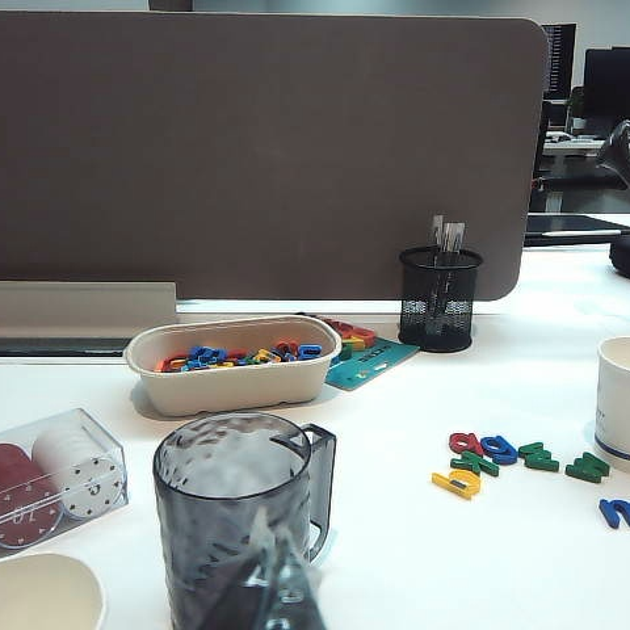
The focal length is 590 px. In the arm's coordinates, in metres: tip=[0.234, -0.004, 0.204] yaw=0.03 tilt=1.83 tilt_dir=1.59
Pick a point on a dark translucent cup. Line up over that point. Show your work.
Dark translucent cup: at (247, 505)
Going straight down, the gripper lands: below the picture
Gap right in the picture ~ -0.028 m
Gap up in the picture ~ 0.141 m
Picture right, in the arm's axes = (cos(yaw), sin(yaw)) = (cos(0.03), sin(0.03)) = (1.000, 0.030)
Picture up, in the arm's axes = (-sin(yaw), cos(yaw)) = (-0.030, 1.000)
Move = gap right * picture right + gap up * picture up = -0.028 * (1.000, 0.030) + 0.141 * (-0.030, 1.000) = (-0.032, 0.140) m
New position = tip + move = (0.234, -0.004) + (-0.032, 0.140) = (0.202, 0.136) m
Length of the move = sqrt((-0.032)**2 + 0.140**2) = 0.144 m
Lined up before the move (within 0.02 m)? 0.144 >= 0.02, so no
